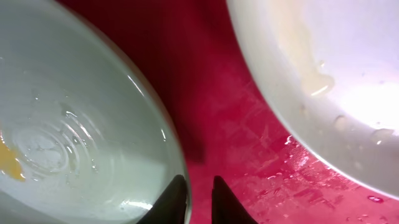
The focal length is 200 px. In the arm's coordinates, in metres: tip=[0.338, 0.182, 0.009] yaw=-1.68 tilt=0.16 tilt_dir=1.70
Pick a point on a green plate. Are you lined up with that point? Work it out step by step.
Green plate: at (75, 124)
Spot straight below the gripper: (202, 163)
Gap right in the image ≈ -0.068 m
Gap up in the image ≈ 0.020 m
Image right, in the arm's axes = (cos(yaw), sin(yaw)) = (cos(-1.68), sin(-1.68)) = (-0.109, -0.994)
Image up, in the arm's axes = (-sin(yaw), cos(yaw)) = (0.994, -0.109)
Move = gap right * image right + gap up * image up = -0.068 * (-0.109, -0.994) + 0.020 * (0.994, -0.109) = (0.027, 0.065) m
Target = tip + move = (0.338, 0.182) + (0.027, 0.065) = (0.365, 0.247) m
Length of the move = sqrt(0.027^2 + 0.065^2) = 0.070 m
Lined up (within 0.02 m)? 0.070 >= 0.02, so no
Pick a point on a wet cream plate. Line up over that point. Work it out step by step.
Wet cream plate: at (335, 74)
Spot straight below the gripper: (202, 163)
Gap right in the image ≈ 0.050 m
Gap up in the image ≈ 0.053 m
Image right, in the arm's axes = (cos(yaw), sin(yaw)) = (cos(-1.68), sin(-1.68)) = (-0.109, -0.994)
Image up, in the arm's axes = (-sin(yaw), cos(yaw)) = (0.994, -0.109)
Move = gap right * image right + gap up * image up = 0.050 * (-0.109, -0.994) + 0.053 * (0.994, -0.109) = (0.047, -0.055) m
Target = tip + move = (0.338, 0.182) + (0.047, -0.055) = (0.385, 0.127) m
Length of the move = sqrt(0.047^2 + (-0.055)^2) = 0.072 m
Lined up before the move (within 0.02 m)? 0.072 >= 0.02, so no
